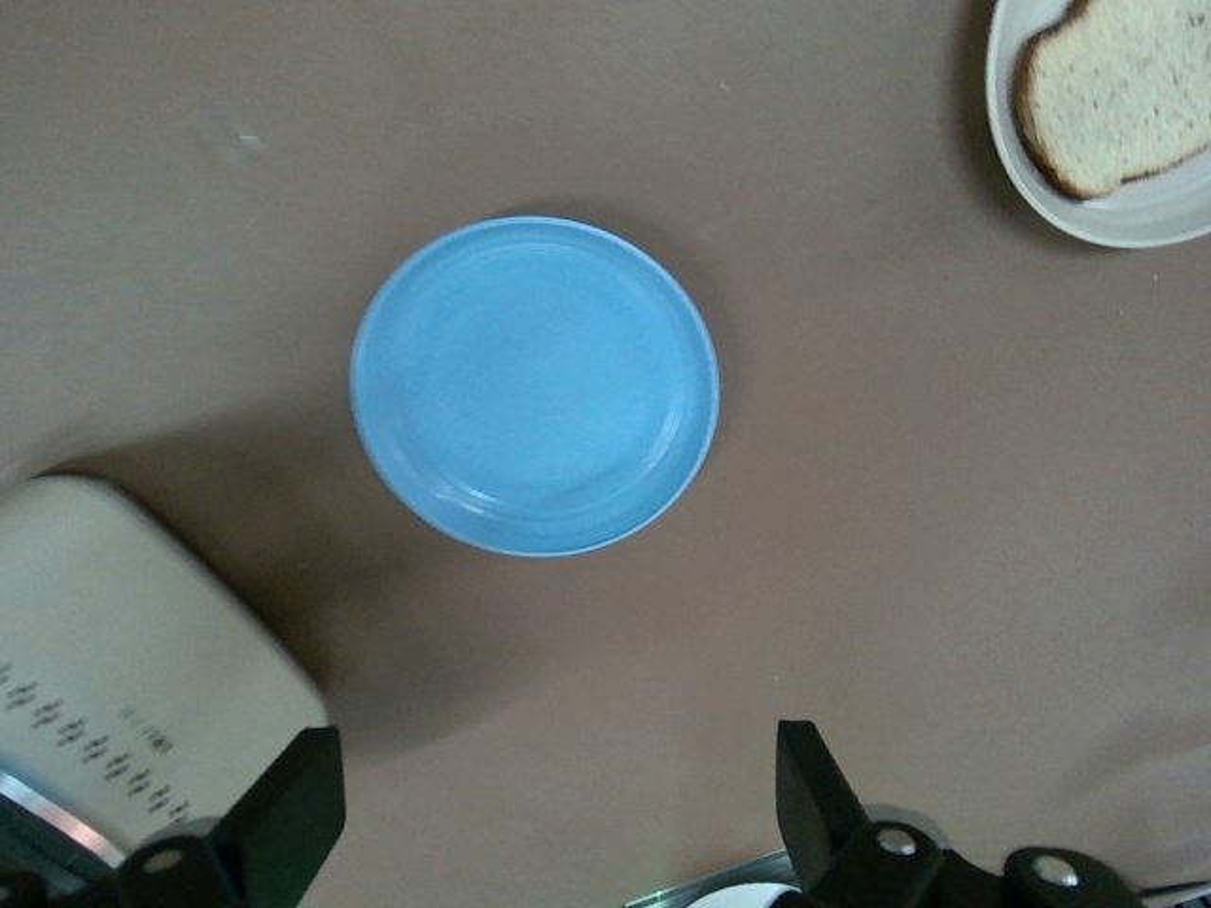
The breadth of the blue plate is about 19.9 cm.
